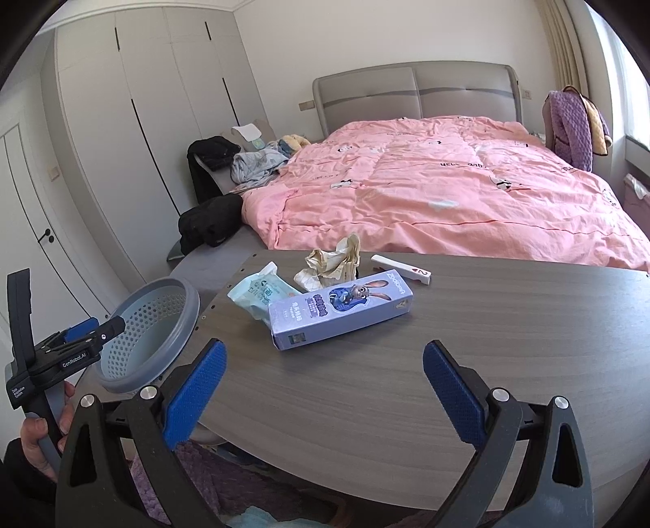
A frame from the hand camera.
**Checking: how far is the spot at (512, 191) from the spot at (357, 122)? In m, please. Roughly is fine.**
1.70

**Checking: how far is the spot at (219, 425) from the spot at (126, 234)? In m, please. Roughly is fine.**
1.53

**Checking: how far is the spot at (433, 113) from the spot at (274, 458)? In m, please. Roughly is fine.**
2.31

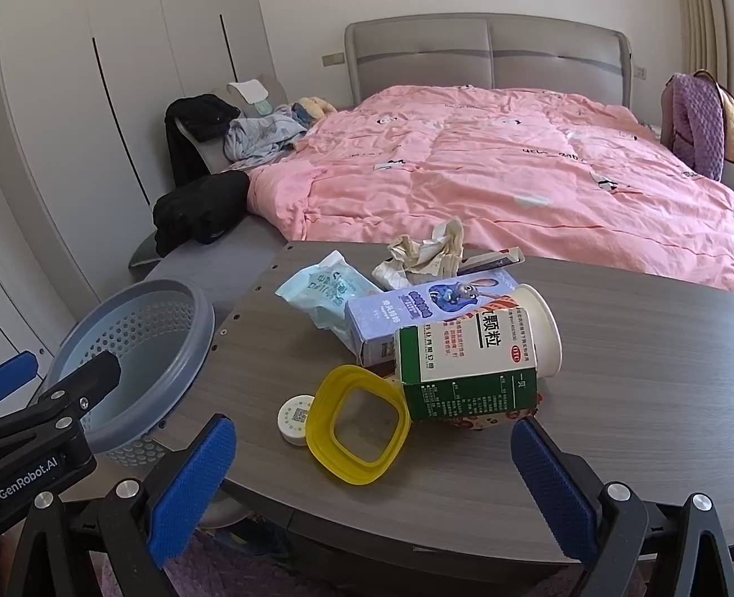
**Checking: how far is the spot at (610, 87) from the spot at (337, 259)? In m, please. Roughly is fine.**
2.28

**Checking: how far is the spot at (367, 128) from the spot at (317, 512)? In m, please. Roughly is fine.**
1.44

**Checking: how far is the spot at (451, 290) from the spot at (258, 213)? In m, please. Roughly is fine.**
0.72

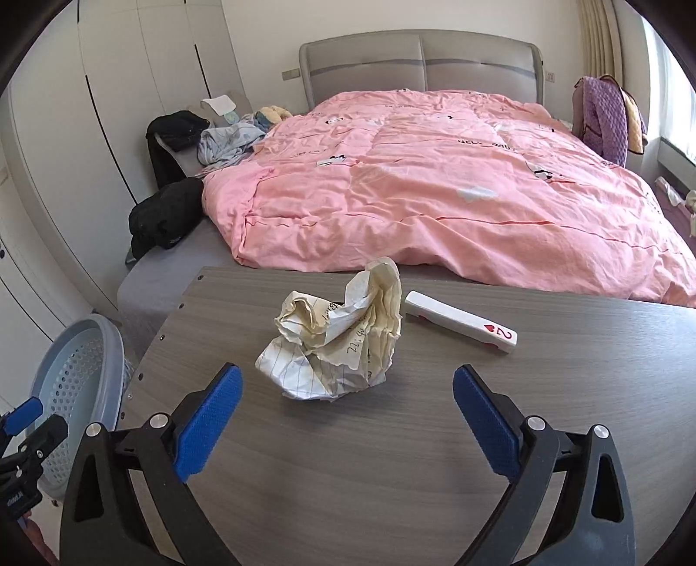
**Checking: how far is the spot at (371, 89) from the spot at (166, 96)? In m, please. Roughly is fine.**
1.47

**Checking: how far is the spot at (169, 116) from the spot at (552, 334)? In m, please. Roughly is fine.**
1.81

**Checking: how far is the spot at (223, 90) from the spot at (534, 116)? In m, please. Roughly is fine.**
2.34

